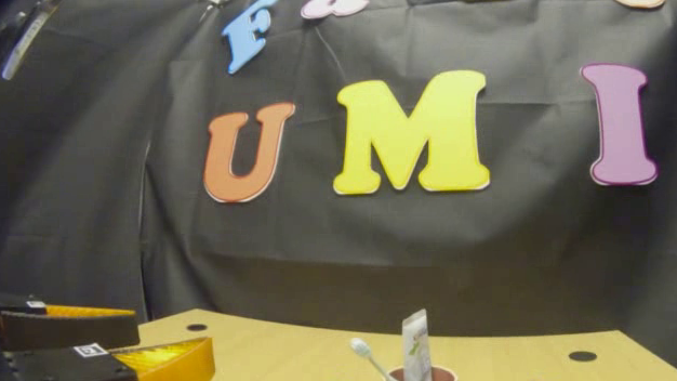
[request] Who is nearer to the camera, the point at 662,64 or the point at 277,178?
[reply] the point at 662,64
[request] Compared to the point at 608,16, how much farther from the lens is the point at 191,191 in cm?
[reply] 50.1 centimeters
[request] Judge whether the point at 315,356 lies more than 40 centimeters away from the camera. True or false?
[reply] true
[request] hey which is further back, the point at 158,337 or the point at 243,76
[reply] the point at 243,76
